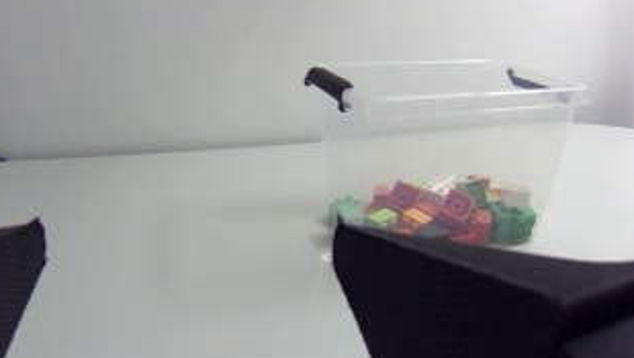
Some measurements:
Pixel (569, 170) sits 0.702 m from the camera.
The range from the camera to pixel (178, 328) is 0.363 m.
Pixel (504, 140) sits 0.427 m from the camera.
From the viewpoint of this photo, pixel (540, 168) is 0.461 m away.
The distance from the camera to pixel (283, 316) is 0.391 m.
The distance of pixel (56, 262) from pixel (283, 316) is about 0.246 m.
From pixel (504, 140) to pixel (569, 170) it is 0.371 m.
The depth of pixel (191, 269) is 0.445 m.
